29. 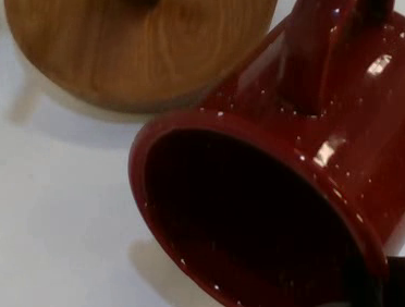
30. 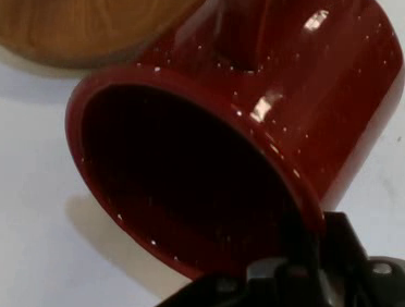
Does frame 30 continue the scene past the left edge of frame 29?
no
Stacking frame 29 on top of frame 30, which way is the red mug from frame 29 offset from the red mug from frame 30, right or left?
right
